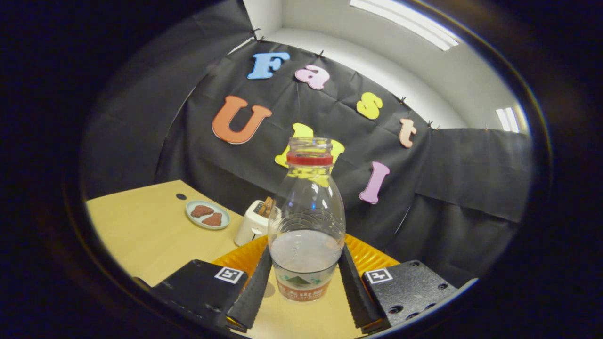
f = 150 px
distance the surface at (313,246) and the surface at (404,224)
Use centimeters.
122.8 cm
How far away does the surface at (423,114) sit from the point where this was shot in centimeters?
106.9 cm
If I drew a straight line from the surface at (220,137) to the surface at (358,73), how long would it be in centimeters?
115.8 cm
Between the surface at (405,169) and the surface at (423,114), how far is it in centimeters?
75.9 cm
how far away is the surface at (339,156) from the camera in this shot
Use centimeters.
89.5 cm
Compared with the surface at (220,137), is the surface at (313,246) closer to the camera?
yes
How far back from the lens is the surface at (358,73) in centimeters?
92.8 cm
